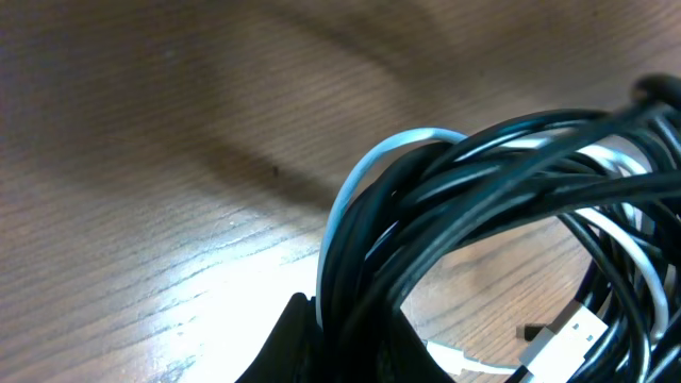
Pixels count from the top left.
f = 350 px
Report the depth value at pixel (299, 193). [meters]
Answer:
0.190 m
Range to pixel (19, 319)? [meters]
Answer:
0.152 m
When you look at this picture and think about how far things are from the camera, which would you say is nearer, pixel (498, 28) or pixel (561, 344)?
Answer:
Pixel (561, 344)
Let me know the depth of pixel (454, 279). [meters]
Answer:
0.232 m
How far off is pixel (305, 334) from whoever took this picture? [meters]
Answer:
0.065 m
